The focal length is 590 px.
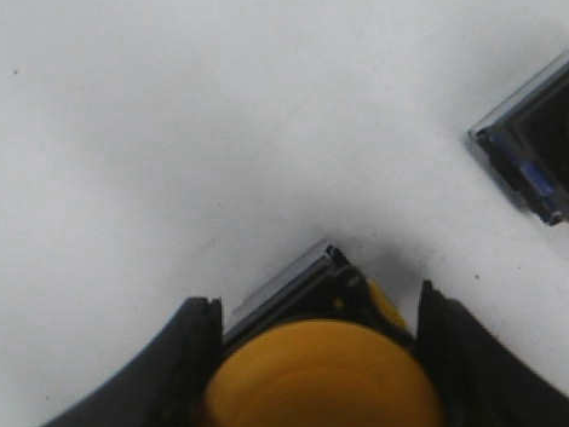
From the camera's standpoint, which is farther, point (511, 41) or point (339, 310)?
point (511, 41)

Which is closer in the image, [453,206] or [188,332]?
[188,332]

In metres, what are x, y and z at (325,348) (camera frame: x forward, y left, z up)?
(0.090, -0.006, -0.020)

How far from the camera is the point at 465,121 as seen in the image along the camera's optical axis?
158mm

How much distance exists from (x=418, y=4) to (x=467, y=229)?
6.2cm

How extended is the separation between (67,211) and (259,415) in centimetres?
10.4

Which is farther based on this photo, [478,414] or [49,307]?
[49,307]

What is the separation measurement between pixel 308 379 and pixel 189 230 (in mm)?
87

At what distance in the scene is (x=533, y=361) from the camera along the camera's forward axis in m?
0.16

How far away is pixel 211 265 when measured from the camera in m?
0.17

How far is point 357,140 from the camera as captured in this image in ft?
0.53

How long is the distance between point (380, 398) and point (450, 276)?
3.18 inches

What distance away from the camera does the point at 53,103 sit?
0.552ft

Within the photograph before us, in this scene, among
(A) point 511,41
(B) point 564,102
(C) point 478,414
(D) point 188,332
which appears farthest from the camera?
(A) point 511,41

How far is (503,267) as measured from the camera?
0.525 ft

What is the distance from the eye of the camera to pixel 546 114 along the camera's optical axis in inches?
4.73

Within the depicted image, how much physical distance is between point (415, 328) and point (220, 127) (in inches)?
3.48

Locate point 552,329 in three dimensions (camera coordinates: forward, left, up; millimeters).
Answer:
(160, -73, -32)

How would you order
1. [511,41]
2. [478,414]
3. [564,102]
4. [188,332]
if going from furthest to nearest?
[511,41]
[564,102]
[188,332]
[478,414]

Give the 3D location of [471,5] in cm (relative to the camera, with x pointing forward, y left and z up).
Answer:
(15.6, -5.0, 5.5)

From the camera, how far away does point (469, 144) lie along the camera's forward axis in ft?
0.52

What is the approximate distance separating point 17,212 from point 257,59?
3.11 inches

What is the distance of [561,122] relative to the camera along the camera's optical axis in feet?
0.39
